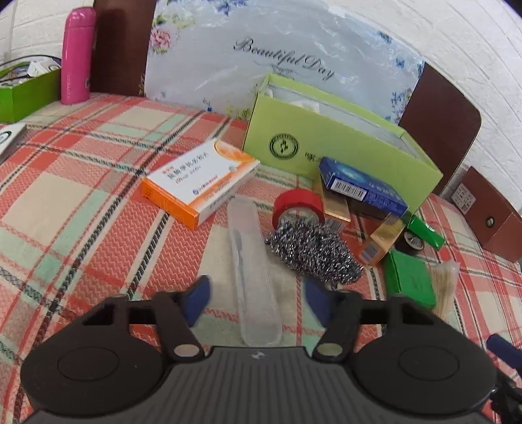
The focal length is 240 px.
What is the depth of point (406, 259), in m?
0.221
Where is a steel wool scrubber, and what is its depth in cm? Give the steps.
Position in the image: (313, 249)
Opposite edges: (299, 273), (334, 231)
Size in pixels = √((334 - 299)² + (273 - 231)²) = 55 px
Actual size ≈ 4.3 cm
Distance from the camera = focal length × actual size / size in pixels = 240 × 4.3 / 55 = 18.8 cm
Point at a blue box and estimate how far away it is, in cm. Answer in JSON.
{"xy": [362, 186], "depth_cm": 24.1}
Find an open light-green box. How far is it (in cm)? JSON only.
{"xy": [332, 143], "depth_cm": 26.5}
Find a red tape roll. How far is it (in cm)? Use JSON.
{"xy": [298, 205], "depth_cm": 19.5}
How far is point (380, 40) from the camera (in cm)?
28.3
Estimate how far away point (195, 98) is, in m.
0.390
